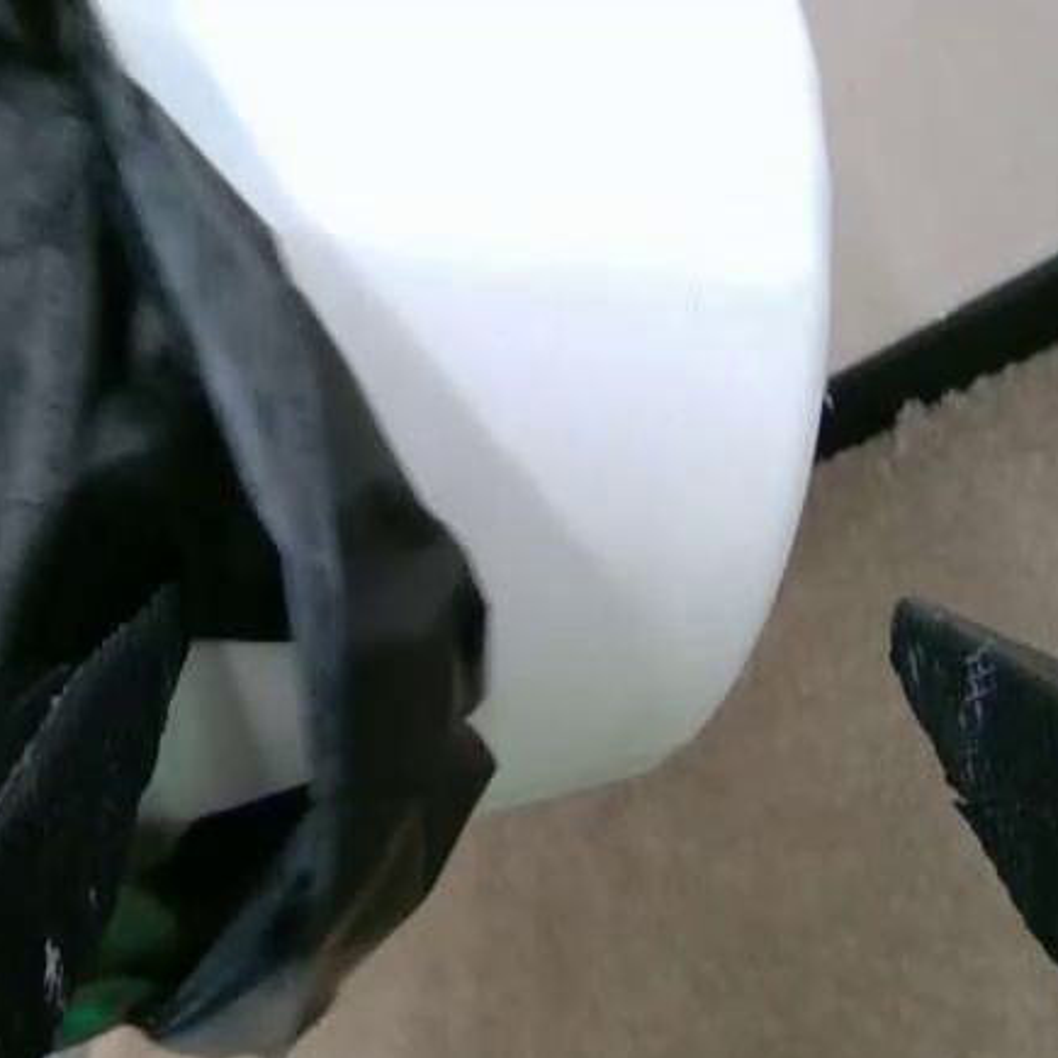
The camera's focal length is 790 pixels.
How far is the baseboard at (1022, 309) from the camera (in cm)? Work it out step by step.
Real size ≈ 4.7 cm
Edge pixels: (1009, 283), (1043, 348)
Size in the image = √((1043 - 1009)² + (348 - 283)²) = 73 px
Depth = focal length × real size / size in the image = 790 × 4.7 / 73 = 50.9 cm
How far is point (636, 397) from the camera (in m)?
0.14
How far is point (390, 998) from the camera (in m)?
0.61
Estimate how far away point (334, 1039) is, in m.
0.63
